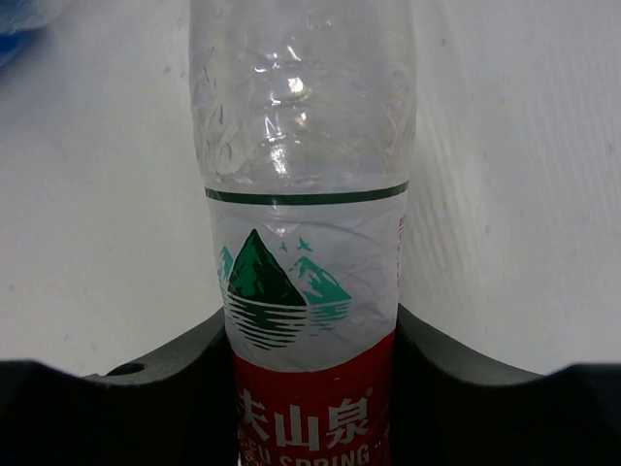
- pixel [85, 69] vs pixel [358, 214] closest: Pixel [358, 214]
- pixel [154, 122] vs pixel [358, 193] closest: Pixel [358, 193]
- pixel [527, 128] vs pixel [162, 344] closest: Pixel [527, 128]
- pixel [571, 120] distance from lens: 14.2 cm
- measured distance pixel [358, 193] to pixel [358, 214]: 0.5 cm
